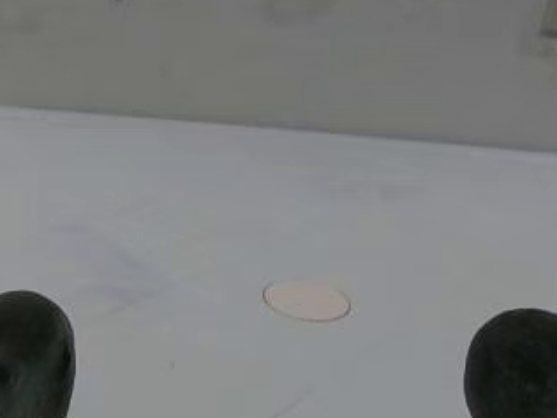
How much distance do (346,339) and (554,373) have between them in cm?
28.7

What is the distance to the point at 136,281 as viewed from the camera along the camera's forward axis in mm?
400

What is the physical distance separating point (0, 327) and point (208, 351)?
0.856 feet

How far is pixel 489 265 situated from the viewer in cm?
48.9

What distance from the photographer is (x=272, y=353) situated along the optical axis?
1.137 feet

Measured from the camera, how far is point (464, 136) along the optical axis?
874 millimetres

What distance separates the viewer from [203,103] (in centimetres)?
84.5

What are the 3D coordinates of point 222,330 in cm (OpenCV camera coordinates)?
(-2.8, 6.2, 36.1)

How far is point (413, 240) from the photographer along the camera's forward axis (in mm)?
513

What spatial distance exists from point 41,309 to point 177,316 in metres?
0.277

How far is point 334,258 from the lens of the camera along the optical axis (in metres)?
0.466

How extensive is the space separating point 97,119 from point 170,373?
547 millimetres

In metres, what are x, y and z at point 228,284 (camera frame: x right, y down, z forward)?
(-0.029, 0.044, 0.411)

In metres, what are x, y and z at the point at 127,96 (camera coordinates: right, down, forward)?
(-0.175, -0.130, 0.833)

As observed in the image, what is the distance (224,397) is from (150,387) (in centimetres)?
3.3

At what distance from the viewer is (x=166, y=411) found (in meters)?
0.291

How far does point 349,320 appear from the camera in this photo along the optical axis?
0.389 metres
